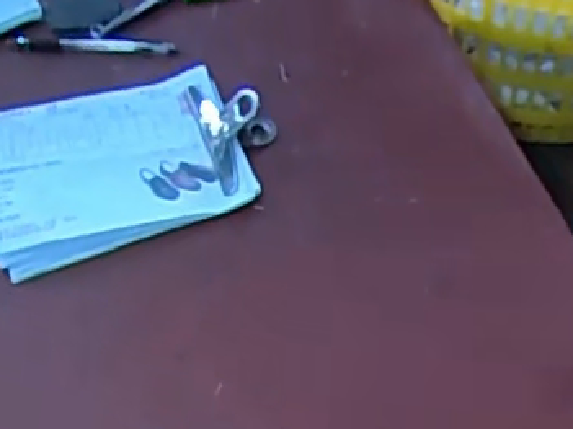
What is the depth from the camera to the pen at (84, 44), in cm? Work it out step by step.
Edge pixels: (11, 41), (178, 49)
Physical span across the line of sight ≈ 15.5 cm
Span in the image = √((178 − 11)² + (49 − 41)²) = 167 px
Focal length ≈ 920 px
Depth = focal length × physical span ÷ span in the image = 920 × 15.5 ÷ 167 = 85.4 cm
